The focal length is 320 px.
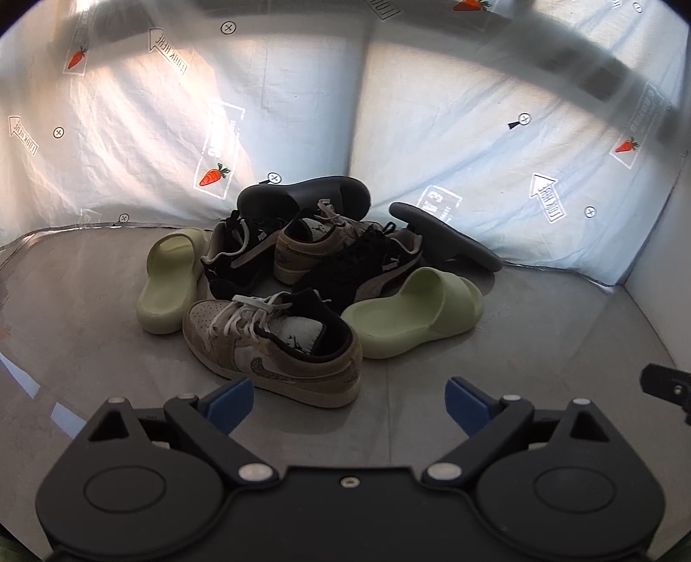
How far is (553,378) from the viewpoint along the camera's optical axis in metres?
0.46

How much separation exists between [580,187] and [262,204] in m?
0.69

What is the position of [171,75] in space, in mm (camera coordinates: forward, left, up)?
(459, 366, 453)

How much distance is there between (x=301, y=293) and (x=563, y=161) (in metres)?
0.59

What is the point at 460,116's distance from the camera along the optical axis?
50.2cm

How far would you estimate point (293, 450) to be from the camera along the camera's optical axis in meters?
0.33

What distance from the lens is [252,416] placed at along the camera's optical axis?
0.35 meters

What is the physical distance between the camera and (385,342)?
16.80 inches

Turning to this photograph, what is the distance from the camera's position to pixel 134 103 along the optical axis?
491mm

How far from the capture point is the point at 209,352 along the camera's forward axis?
0.36 metres

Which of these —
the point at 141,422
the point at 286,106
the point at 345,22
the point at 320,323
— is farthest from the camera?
the point at 286,106

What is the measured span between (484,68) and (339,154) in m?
0.33

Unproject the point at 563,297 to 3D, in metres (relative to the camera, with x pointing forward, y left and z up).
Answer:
(0.657, -0.505, 0.008)

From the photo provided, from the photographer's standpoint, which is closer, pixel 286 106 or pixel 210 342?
pixel 210 342

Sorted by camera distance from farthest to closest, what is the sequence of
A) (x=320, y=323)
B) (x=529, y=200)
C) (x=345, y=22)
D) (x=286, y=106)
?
(x=529, y=200) > (x=286, y=106) > (x=345, y=22) > (x=320, y=323)

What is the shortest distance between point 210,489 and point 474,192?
67.9 centimetres

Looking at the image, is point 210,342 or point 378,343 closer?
point 210,342

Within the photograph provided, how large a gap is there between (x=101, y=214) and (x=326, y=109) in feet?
1.99

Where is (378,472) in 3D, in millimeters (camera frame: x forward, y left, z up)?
(60, -5, -35)

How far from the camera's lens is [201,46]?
41.9 cm

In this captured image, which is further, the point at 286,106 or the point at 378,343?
the point at 286,106

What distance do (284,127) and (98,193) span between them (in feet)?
1.75

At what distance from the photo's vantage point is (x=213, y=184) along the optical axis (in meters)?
0.63
